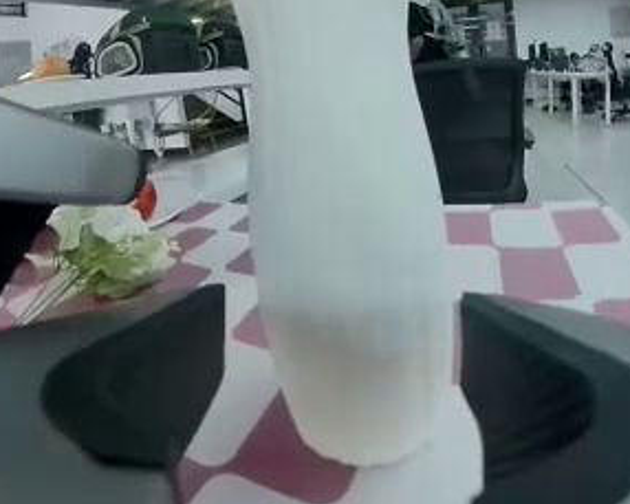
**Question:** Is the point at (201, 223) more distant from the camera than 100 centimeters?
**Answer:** nope

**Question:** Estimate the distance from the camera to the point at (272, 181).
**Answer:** 10.8 centimeters

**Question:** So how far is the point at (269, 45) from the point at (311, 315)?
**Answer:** 9.2 centimeters

